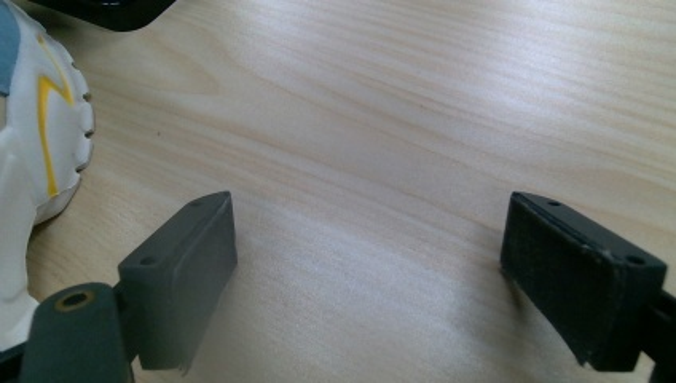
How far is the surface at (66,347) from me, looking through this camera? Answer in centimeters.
That's 4.8cm.
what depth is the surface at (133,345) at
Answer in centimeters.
The camera is 6.1cm from the surface at (133,345).
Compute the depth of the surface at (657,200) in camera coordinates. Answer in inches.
The camera is 4.5in from the surface at (657,200).
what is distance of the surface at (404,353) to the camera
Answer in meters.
About 0.092m from the camera.
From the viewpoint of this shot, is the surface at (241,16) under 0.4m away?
yes
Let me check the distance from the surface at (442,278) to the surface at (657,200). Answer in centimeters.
They're about 7.9cm apart.
